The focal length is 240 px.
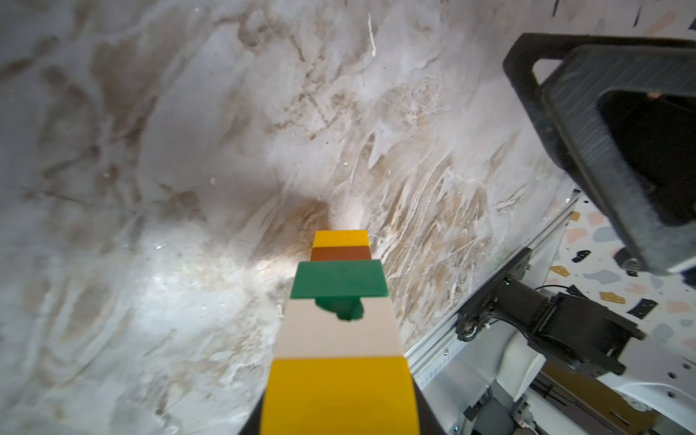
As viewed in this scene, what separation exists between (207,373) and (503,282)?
417 millimetres

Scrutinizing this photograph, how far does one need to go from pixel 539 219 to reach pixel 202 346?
0.512 metres

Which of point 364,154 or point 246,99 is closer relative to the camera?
point 246,99

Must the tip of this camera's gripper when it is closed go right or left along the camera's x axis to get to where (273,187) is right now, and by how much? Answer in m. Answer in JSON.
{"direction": "left", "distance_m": 0.039}

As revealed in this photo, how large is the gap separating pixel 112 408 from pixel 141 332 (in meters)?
0.044

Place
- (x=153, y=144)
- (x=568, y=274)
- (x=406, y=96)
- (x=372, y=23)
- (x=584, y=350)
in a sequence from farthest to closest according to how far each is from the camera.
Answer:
(x=568, y=274) → (x=584, y=350) → (x=406, y=96) → (x=372, y=23) → (x=153, y=144)

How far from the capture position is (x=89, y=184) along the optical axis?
92mm

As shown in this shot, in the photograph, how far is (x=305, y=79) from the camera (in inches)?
4.82

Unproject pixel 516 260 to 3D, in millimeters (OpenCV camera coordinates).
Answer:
(294, 55, 416)

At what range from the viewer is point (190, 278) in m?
0.126

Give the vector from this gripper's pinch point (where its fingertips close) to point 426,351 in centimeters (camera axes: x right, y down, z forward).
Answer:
(11.7, 11.4, 24.8)

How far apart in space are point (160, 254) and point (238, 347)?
0.078 m

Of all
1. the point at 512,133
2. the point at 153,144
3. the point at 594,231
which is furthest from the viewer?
the point at 594,231

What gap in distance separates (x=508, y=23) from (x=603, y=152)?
17.1 centimetres

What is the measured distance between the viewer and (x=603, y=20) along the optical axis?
28.3 centimetres

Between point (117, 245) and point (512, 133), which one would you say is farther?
point (512, 133)

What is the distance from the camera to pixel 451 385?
49.2cm

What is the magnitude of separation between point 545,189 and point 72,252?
0.521m

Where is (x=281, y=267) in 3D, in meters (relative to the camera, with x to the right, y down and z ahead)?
(-0.040, 0.025, 0.155)

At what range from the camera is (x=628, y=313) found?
0.553 meters

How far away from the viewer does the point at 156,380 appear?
0.135 metres

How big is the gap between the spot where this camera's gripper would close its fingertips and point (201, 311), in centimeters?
8.9

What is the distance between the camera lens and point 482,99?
0.210m

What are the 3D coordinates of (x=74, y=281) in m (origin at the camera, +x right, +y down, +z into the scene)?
(-0.111, 0.021, 0.100)

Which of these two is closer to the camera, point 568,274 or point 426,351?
point 426,351

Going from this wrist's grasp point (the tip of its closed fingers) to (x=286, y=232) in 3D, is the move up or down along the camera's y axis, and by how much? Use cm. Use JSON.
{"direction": "up", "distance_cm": 4.6}

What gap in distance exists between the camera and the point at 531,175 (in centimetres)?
33.2
